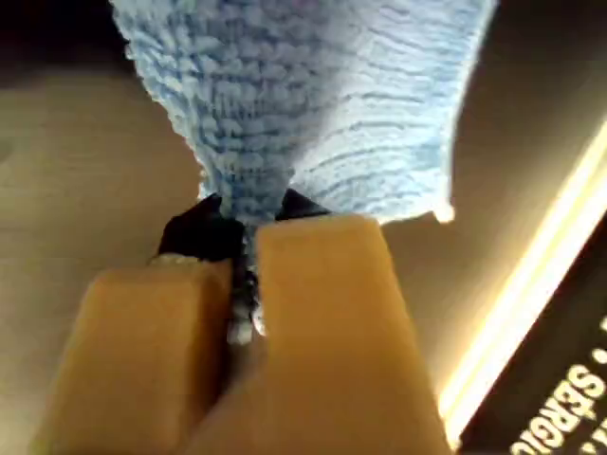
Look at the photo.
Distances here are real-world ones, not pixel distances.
From the spot at (x=572, y=349) to the spot at (x=557, y=399) it is 5.4 cm.
From the spot at (x=589, y=409) to the spot at (x=581, y=411) it is 0.7 cm.
From the spot at (x=519, y=409) to the spot at (x=593, y=317) it is 12.6 cm.
The spot at (x=589, y=409) sits 42.8 cm from the camera.
The picture puts the spot at (x=593, y=317) at a depth of 41.6 cm.
The spot at (x=572, y=349) appears at a camera distance of 43.3 cm.
